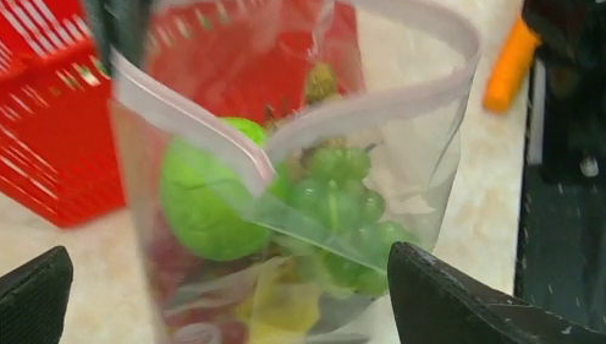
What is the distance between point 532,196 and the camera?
19.34 inches

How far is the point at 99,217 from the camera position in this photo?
23.63 inches

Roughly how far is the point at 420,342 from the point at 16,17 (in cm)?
71.1

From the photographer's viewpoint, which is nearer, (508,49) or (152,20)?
(152,20)

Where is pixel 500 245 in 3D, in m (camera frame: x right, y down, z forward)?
(0.165, 0.063, 0.473)

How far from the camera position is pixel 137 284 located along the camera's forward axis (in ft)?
1.75

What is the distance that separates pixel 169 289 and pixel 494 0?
1.840 ft

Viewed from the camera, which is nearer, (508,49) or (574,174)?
(574,174)

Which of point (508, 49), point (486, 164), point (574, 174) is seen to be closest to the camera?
point (574, 174)

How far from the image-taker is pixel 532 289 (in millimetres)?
441

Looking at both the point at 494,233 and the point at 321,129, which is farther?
the point at 494,233

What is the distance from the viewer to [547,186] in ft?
1.62

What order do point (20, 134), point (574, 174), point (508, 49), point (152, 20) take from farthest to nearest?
point (508, 49), point (574, 174), point (20, 134), point (152, 20)

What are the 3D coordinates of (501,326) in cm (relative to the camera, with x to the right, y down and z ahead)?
(3.4, 2.7, 9.6)

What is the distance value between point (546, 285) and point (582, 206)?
81 millimetres

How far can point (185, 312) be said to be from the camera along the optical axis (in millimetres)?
260

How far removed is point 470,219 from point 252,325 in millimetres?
278

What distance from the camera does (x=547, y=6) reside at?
0.44 meters

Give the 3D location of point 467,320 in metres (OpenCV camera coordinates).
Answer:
(0.030, 0.027, 0.101)

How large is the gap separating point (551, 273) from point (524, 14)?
0.21 meters

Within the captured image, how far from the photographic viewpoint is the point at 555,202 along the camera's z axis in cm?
48.2

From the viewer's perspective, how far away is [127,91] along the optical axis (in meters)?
0.18

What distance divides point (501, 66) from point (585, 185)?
0.14m
